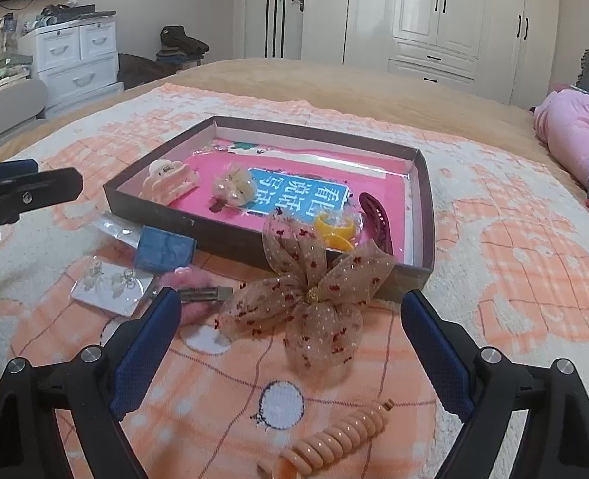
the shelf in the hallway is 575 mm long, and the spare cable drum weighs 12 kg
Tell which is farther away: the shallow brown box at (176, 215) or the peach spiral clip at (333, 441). the shallow brown box
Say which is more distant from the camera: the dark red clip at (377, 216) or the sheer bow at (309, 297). the dark red clip
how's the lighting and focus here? the scene is evenly lit and clear enough to make things out, though it looks a bit soft.
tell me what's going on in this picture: an open gripper is over a table with a patterned cloth, where a shallow box with a pink inside sits among small accessories like a sheer bow and a little blue case.
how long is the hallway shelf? 575 mm
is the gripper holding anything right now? no, the gripper looks open with nothing held between its fingers.
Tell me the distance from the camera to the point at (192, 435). 126 mm
